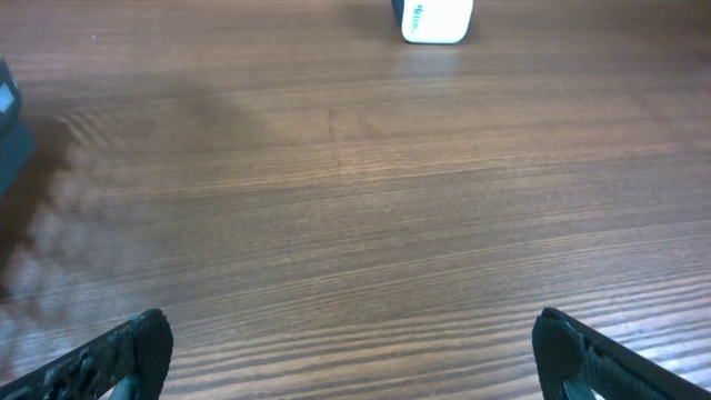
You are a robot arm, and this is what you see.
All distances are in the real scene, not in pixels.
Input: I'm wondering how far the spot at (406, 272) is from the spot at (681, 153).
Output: 33.5 cm.
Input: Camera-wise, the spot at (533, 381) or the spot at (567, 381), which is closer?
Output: The spot at (567, 381).
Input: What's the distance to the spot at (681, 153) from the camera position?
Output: 36.6 cm.
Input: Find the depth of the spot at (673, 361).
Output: 22.5 cm.
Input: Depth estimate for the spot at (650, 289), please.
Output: 25.8 cm.
